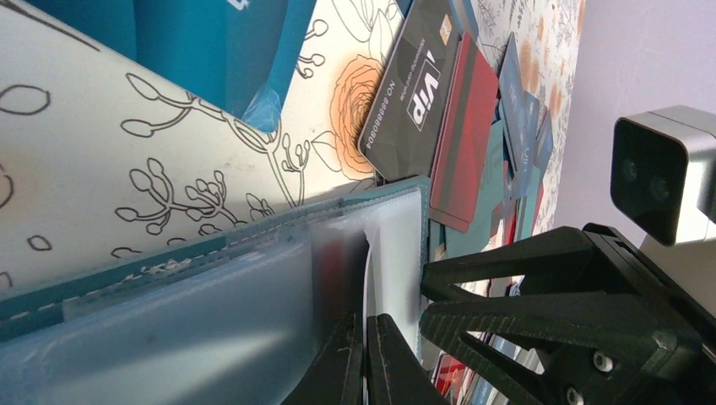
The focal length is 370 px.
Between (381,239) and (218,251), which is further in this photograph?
(381,239)

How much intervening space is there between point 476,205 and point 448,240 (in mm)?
34

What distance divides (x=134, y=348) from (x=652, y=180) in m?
0.17

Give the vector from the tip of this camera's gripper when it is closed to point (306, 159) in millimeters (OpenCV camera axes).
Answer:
(-17, -46, 7)

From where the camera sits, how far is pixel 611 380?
0.13 m

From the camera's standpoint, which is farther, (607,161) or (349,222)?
(607,161)

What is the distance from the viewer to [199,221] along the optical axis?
7.8 centimetres

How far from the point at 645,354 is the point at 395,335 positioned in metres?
0.10

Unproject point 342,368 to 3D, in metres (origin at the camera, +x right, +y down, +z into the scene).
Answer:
(-0.003, 0.029, 0.064)

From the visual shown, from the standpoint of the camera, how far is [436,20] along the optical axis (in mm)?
149

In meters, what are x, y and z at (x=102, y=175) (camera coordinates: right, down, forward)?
(-0.044, -0.004, 0.062)

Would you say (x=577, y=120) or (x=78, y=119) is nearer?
(x=78, y=119)

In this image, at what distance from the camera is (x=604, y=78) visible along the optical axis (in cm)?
54.8

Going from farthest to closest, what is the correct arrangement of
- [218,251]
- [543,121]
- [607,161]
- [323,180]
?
[607,161] → [543,121] → [323,180] → [218,251]

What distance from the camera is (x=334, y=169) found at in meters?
0.11

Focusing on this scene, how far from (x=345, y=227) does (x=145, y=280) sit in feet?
0.18

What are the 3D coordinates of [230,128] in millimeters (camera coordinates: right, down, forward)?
(-29, -16, 81)

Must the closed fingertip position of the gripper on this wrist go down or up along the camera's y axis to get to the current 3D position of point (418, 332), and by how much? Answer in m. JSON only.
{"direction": "down", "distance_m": 0.026}

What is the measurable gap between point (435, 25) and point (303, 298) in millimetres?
120

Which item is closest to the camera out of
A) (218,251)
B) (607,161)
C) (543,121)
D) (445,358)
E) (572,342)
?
(218,251)

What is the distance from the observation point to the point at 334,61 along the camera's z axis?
106 millimetres

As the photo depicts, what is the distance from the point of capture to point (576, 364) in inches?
5.50

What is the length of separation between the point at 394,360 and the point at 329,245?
0.04m

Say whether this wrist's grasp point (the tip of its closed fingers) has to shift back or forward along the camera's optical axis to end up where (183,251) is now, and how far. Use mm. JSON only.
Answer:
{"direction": "back", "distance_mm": 19}

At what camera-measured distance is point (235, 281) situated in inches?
3.15

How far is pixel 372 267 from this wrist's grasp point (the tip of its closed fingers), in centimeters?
2.8

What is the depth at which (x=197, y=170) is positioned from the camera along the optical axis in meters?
0.08
